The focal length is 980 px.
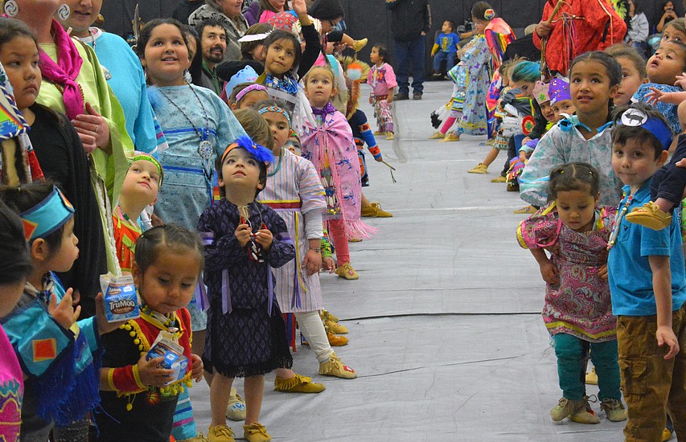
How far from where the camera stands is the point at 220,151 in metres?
3.74

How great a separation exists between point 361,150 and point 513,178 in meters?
1.39

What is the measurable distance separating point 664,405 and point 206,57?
9.17 ft

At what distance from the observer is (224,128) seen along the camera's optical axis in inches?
148

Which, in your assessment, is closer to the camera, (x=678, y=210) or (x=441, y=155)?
(x=678, y=210)

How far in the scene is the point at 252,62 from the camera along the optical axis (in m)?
5.13

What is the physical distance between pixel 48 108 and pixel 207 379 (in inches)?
63.4

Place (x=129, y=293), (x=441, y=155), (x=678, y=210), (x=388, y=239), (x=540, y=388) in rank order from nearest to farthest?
(x=129, y=293) → (x=678, y=210) → (x=540, y=388) → (x=388, y=239) → (x=441, y=155)

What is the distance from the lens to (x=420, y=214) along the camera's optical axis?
24.7ft

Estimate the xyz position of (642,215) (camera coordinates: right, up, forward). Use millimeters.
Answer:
(804, 15, 2685)

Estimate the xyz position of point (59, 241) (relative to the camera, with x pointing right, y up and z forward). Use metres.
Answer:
(-0.62, -0.04, 2.13)

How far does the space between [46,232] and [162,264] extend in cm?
61

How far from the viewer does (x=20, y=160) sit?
2.27m

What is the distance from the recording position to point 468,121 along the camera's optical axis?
11466 millimetres

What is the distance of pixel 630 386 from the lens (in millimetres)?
2995

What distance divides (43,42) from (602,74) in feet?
6.57

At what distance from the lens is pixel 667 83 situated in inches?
145

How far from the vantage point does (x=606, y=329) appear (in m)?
3.48

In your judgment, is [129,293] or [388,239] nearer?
[129,293]

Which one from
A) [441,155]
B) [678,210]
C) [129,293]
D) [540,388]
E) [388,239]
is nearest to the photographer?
[129,293]

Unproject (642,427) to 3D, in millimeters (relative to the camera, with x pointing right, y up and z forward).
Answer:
(887, -610, 2974)

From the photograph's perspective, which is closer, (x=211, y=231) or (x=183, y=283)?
(x=183, y=283)

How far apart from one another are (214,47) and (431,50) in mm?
14111
